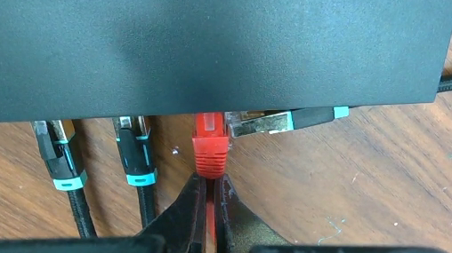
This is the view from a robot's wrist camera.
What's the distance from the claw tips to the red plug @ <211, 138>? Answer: I'd put it at 0.031 meters.
